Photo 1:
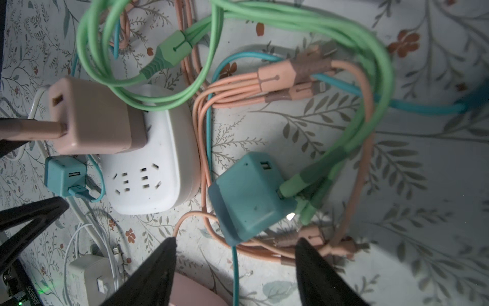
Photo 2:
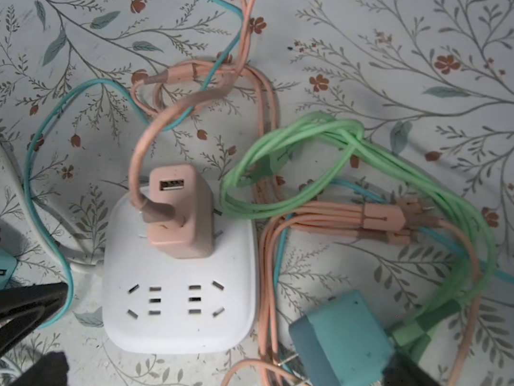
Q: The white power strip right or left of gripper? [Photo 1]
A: left
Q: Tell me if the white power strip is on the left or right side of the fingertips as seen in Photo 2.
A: left
